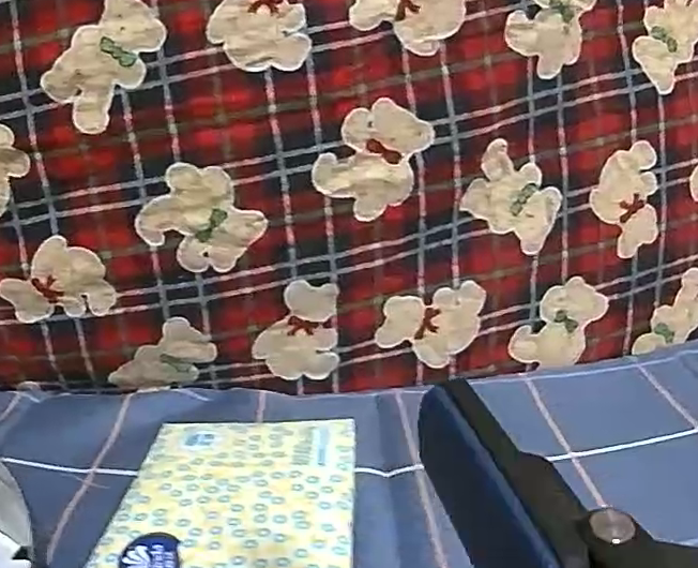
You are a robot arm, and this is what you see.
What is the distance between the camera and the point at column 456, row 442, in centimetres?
10.6cm
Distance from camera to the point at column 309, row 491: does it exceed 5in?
Yes
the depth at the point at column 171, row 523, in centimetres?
22.6cm
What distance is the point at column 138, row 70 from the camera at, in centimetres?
34.9cm
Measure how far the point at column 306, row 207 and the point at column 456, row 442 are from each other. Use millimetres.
303mm
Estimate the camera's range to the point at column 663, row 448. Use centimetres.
34.9cm
